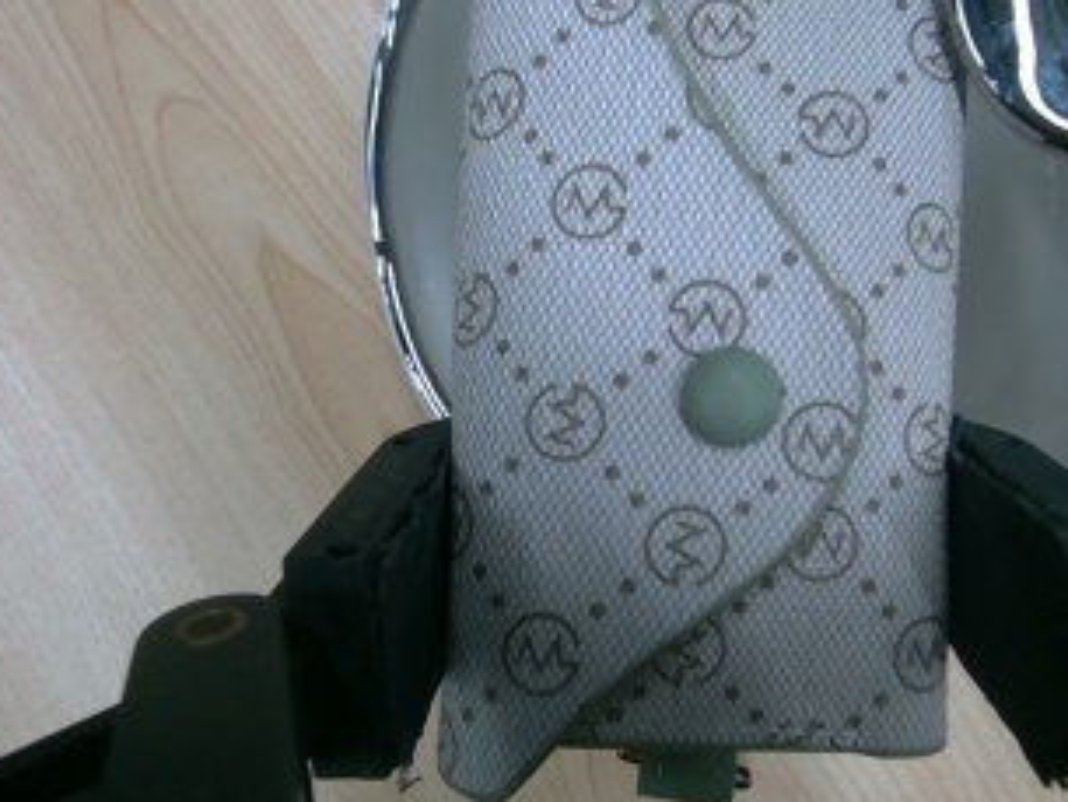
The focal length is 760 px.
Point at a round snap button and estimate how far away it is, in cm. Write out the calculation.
Pixel: (705, 376)
Edge pixels: (709, 443), (754, 352)
Size in the image = √((754 − 709)² + (443 − 352)²) = 102 px
Real size ≈ 1.1 cm
Depth = focal length × real size / size in the image = 760 × 1.1 / 102 = 8.2 cm
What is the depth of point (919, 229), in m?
0.083
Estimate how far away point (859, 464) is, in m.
0.081
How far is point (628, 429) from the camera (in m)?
0.081
